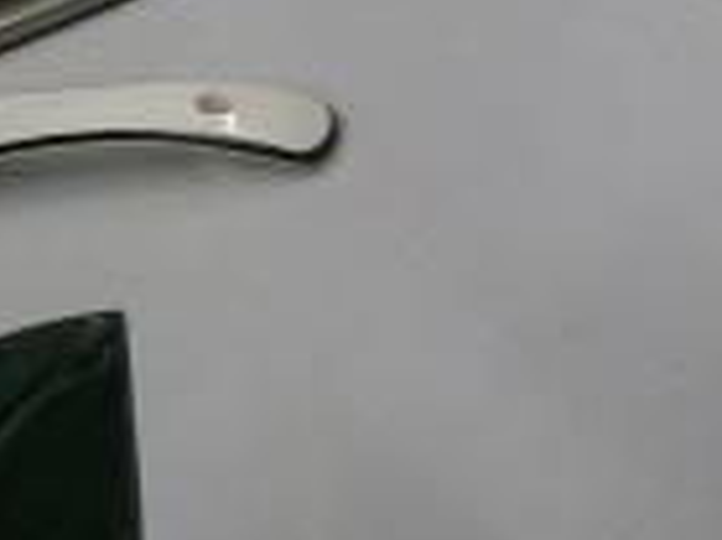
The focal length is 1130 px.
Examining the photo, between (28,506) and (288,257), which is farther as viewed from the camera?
(288,257)

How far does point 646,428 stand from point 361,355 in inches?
1.76

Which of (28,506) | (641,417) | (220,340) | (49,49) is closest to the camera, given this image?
(28,506)

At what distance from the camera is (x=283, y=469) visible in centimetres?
16.0

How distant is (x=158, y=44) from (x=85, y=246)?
5.7 centimetres

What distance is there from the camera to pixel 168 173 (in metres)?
0.211

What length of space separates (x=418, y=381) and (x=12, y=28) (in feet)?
0.441

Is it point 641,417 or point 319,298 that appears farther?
point 319,298

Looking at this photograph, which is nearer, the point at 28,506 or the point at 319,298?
the point at 28,506

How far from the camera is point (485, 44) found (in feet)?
0.699

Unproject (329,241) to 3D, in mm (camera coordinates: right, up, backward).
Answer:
(-4, 5, -188)

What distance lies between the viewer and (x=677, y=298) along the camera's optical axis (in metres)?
0.161

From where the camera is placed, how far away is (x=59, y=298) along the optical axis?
0.642 ft

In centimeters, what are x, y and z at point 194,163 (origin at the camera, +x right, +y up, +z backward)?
(-2.9, 1.9, -21.1)

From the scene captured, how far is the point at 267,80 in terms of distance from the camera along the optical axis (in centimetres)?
22.3

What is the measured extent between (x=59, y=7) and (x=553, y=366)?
14.5 cm

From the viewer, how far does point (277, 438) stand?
0.164 metres

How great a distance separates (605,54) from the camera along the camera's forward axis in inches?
7.95

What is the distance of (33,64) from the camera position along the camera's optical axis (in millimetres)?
246

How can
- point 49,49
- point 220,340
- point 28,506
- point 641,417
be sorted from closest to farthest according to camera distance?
point 28,506 < point 641,417 < point 220,340 < point 49,49

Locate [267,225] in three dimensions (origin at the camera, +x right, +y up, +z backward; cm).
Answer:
(-1.5, 0.7, -19.5)

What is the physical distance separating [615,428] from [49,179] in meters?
0.121

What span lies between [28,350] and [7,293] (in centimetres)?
12.4
